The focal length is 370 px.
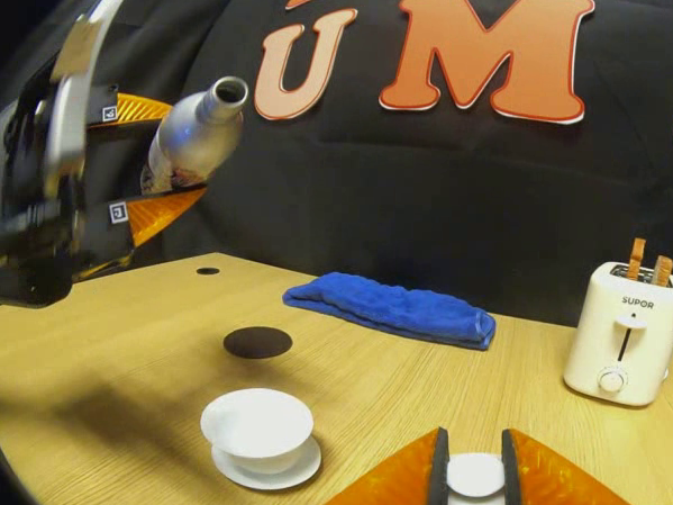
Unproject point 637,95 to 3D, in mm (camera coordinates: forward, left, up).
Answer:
(332, -392, 277)

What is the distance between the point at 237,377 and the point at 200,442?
0.412ft

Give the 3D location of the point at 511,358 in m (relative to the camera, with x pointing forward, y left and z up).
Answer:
(0.421, -0.228, -0.163)

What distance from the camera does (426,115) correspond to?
572 mm

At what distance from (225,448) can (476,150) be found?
1.815ft

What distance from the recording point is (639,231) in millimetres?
381

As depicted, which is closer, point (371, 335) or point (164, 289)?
point (371, 335)

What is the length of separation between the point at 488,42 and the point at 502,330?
1.815 ft

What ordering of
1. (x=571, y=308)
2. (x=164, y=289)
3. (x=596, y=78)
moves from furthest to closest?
(x=164, y=289) → (x=571, y=308) → (x=596, y=78)

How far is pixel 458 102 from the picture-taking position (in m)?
0.529

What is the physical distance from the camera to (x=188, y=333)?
50.0 cm

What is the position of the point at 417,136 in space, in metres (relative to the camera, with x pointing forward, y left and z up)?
(0.591, -0.128, 0.231)

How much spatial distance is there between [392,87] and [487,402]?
0.600 metres

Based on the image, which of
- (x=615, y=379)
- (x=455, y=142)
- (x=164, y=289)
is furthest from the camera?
(x=164, y=289)

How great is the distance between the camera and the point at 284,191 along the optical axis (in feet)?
2.671

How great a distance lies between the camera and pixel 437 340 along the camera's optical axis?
1.604 feet

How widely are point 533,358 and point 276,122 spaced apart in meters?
0.757

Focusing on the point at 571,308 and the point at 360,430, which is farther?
the point at 571,308

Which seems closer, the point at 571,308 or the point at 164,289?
the point at 571,308

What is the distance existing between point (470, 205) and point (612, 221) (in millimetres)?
233

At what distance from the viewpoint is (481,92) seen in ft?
1.641

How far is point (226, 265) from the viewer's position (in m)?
0.881

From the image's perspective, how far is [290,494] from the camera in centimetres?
20.7
